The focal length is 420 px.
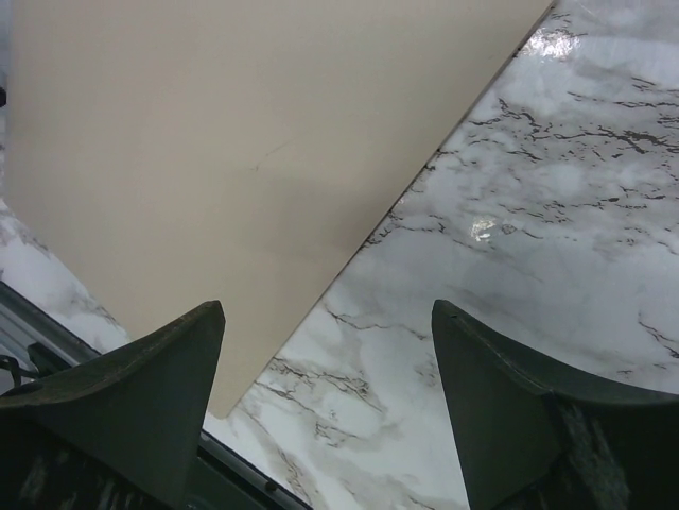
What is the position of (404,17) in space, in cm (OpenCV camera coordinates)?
(2.2, -8.3, 14.3)

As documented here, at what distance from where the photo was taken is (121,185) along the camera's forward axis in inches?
10.42

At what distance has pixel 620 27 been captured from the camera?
11.4 centimetres

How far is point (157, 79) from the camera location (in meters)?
0.217

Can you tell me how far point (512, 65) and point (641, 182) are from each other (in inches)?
2.07

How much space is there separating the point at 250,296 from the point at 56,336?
31.0 centimetres

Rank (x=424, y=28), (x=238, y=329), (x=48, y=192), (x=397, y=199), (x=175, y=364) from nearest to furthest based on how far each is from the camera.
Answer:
(x=175, y=364) < (x=424, y=28) < (x=397, y=199) < (x=238, y=329) < (x=48, y=192)

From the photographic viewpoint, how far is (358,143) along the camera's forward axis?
0.168 m

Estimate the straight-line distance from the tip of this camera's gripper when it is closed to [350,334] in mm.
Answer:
56

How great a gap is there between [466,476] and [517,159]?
0.099 meters

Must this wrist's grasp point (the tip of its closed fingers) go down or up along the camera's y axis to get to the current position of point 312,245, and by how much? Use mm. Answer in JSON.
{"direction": "up", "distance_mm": 25}

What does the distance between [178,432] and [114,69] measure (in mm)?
214

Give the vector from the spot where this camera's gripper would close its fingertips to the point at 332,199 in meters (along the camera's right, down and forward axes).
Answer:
(0.002, -0.045, 0.033)

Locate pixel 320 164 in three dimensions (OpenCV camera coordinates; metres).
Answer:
(-0.009, -0.040, 0.180)

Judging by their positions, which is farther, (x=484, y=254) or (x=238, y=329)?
(x=238, y=329)

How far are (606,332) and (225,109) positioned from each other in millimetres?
184

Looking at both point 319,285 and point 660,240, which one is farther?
point 319,285

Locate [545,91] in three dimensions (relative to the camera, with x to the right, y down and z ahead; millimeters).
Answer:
(63, -51, 128)

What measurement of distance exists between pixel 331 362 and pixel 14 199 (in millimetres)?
332

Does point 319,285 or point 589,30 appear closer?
point 589,30

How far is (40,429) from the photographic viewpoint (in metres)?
0.061

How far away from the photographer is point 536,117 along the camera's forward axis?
0.132m

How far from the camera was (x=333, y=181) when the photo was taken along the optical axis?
0.589ft

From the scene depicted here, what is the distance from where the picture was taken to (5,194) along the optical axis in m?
0.365

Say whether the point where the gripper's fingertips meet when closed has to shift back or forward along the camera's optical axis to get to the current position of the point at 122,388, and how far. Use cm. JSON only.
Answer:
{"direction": "back", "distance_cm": 6.6}

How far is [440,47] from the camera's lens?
14.0cm

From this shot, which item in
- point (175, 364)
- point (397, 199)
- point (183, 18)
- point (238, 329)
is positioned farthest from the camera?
point (238, 329)
